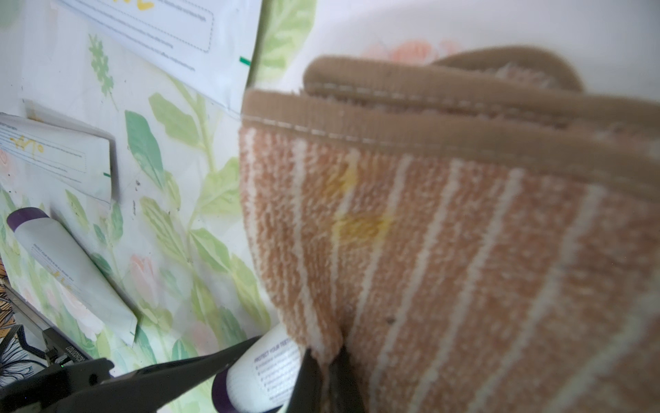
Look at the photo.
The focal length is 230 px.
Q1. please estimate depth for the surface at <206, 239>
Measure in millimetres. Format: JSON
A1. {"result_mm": 147}

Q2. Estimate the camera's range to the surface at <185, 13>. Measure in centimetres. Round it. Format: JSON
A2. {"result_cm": 10}

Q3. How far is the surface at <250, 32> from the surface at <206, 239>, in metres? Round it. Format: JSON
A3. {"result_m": 0.11}

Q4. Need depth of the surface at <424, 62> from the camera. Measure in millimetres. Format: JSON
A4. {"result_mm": 79}

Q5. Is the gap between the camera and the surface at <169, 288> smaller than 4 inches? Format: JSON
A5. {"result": false}

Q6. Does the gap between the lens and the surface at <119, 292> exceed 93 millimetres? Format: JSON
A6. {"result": true}

